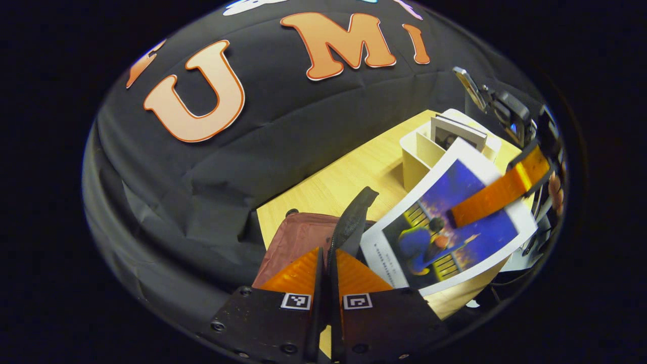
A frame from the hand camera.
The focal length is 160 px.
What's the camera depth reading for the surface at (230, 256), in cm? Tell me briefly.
Measured from the camera, the surface at (230, 256) is 49.5 centimetres away.
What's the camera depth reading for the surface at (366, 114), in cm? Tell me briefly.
Measured from the camera, the surface at (366, 114) is 57.2 centimetres away.
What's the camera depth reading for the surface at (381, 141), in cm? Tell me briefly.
Measured from the camera, the surface at (381, 141) is 69.7 centimetres away.
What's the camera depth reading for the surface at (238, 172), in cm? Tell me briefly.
Measured from the camera, the surface at (238, 172) is 53.0 centimetres away.
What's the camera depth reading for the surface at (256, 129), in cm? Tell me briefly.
Measured from the camera, the surface at (256, 129) is 44.4 centimetres away.
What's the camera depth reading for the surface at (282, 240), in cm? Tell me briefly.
Measured from the camera, the surface at (282, 240) is 40.9 centimetres away.
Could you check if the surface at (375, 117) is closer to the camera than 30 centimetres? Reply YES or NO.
NO.
